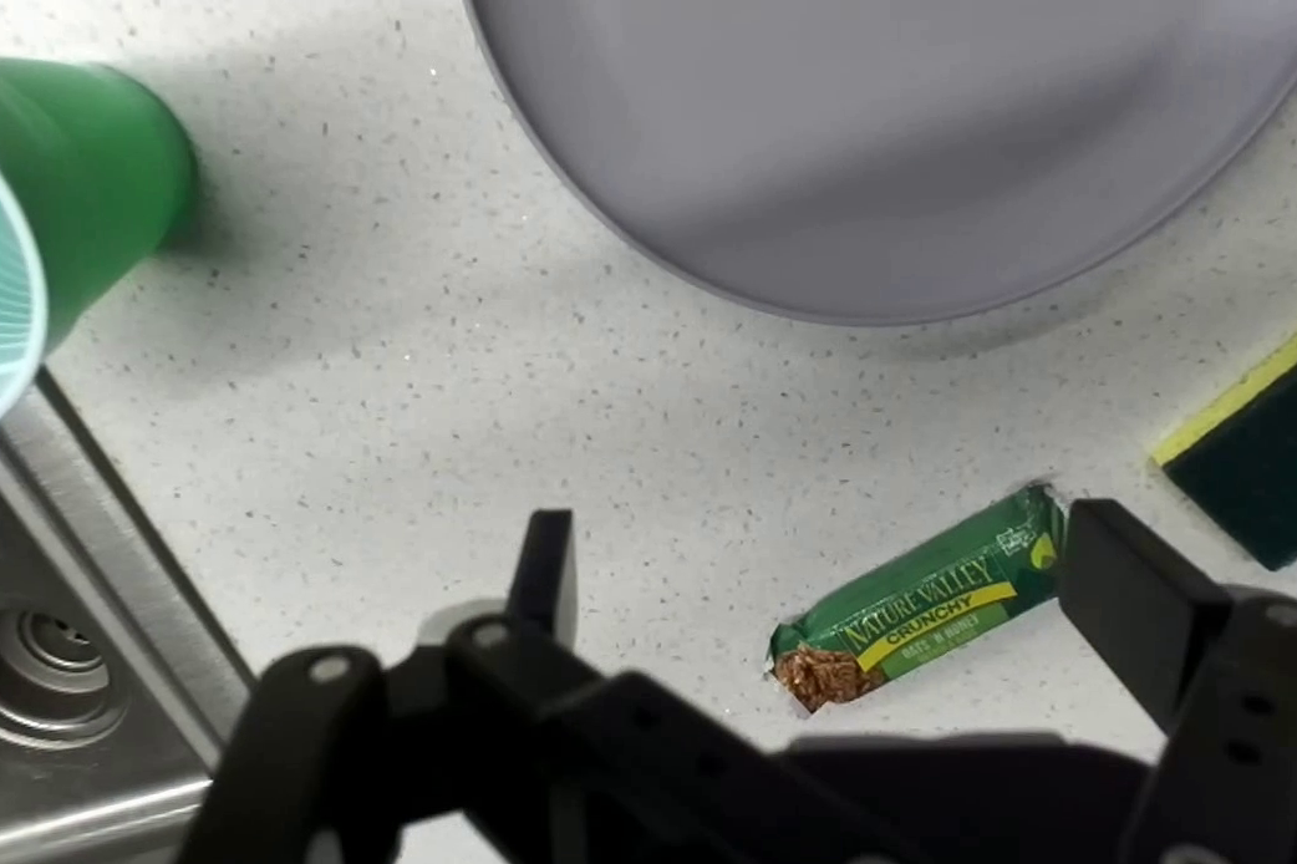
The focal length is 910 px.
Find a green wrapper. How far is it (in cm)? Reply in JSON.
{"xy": [922, 603], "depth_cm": 34.8}
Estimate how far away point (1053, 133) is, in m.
0.293
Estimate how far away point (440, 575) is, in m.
0.367
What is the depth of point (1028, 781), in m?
0.089
